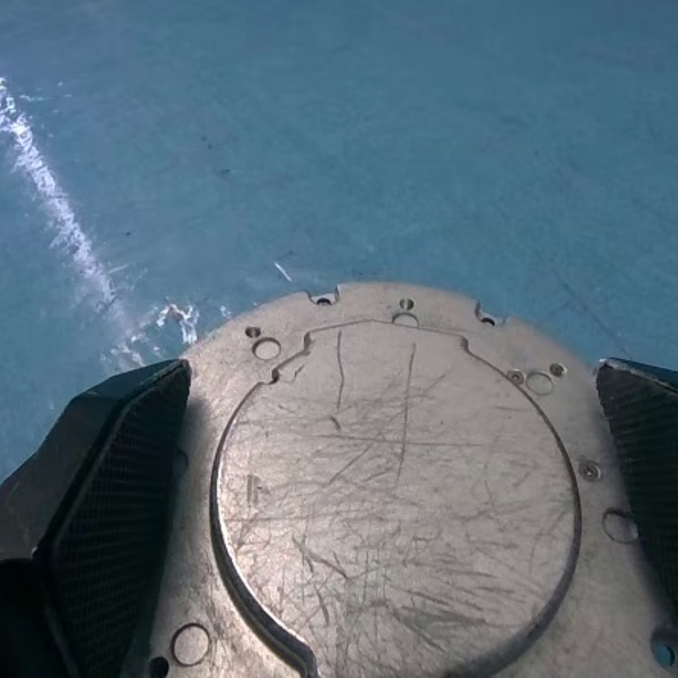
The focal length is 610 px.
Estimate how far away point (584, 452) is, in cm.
9.2
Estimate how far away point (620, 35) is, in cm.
25.4
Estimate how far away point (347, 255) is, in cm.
19.4
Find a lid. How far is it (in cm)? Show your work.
Location: (391, 480)
Opposite edges: (265, 383), (530, 636)
Apparent size = sqrt((530 - 265)^2 + (636 - 383)^2) = 366 px
Real size ≈ 5.3 cm
Depth = focal length * real size / apparent size = 610 * 5.3 / 366 = 8.8 cm
